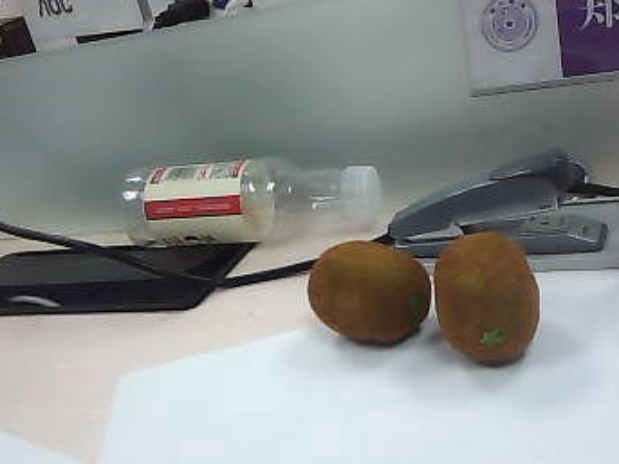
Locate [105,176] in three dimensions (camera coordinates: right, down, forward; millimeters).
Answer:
(-181, -49, 736)

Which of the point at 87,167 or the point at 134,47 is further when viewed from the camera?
the point at 87,167

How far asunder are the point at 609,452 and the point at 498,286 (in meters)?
0.09

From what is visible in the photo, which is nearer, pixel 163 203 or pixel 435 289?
pixel 435 289

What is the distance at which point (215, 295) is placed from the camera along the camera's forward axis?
1.900 feet

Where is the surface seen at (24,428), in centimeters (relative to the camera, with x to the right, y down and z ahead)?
(-16.5, 11.4, 47.2)

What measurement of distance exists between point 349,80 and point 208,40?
115 millimetres

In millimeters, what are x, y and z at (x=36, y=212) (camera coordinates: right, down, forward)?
(-258, -18, 788)

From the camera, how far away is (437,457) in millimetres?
360

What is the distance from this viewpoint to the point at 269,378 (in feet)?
1.50

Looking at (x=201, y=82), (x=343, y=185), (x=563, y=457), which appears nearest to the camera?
(x=563, y=457)

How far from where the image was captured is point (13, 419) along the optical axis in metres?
0.48

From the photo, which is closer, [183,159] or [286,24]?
[286,24]

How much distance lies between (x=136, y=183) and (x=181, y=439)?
28.6cm

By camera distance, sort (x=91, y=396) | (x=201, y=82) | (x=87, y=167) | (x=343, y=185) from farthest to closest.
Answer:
1. (x=87, y=167)
2. (x=201, y=82)
3. (x=343, y=185)
4. (x=91, y=396)

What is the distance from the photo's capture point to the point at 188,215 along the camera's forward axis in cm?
62.9

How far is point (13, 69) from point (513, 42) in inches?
16.43

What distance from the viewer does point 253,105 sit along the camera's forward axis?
651mm

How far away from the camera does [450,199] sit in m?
0.52

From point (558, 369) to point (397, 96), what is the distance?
0.27 m

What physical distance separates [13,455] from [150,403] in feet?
0.26

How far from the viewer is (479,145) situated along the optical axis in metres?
0.59

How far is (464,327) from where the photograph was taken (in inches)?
15.87
